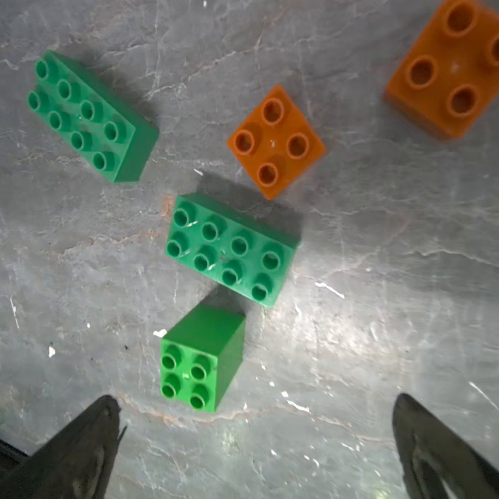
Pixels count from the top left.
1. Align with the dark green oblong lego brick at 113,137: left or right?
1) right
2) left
2) left
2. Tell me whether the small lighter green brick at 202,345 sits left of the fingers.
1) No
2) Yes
2) Yes
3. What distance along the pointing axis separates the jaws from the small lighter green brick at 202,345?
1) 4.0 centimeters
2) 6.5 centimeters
1) 4.0 centimeters
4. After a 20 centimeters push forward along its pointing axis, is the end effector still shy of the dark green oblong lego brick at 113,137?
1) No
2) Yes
1) No
